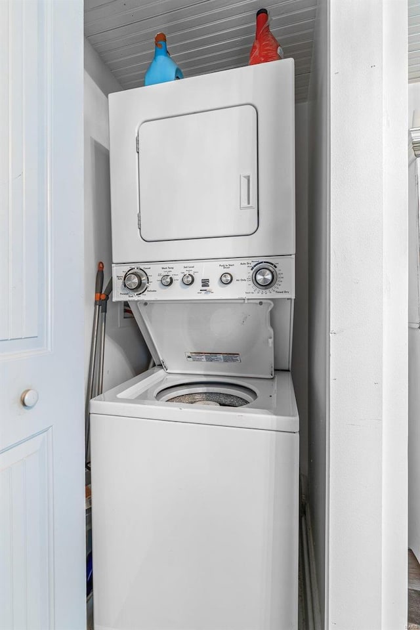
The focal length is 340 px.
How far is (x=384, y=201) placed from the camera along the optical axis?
97 centimetres

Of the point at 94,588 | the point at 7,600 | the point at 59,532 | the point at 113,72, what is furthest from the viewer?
the point at 113,72

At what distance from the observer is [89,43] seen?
67.8 inches

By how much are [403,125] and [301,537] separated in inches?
78.1

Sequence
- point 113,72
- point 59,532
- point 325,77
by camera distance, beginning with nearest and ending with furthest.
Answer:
1. point 59,532
2. point 325,77
3. point 113,72

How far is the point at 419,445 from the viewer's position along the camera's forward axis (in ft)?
5.71

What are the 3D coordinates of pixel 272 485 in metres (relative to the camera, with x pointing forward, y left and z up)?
(1.15, -0.21, -0.59)

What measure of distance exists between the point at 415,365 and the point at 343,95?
1411 millimetres

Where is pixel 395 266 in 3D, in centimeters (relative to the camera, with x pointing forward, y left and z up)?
(100, -55, 14)

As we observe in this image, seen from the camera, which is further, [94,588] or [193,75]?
[193,75]

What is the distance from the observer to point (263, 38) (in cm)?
148

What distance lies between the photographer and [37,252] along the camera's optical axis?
0.84 meters

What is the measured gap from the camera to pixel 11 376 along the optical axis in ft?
2.43

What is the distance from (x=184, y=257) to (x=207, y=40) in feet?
3.84

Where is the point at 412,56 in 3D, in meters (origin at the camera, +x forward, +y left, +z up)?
(1.80, -1.08, 1.38)

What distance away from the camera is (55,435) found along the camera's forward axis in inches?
35.0

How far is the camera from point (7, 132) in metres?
0.74

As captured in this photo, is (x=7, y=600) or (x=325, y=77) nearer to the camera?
(x=7, y=600)

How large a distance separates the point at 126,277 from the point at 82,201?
0.62 meters

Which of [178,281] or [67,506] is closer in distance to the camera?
[67,506]

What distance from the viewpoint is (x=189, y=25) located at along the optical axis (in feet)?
5.29

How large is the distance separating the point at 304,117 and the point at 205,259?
1407 millimetres

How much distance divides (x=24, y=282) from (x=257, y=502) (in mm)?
1012
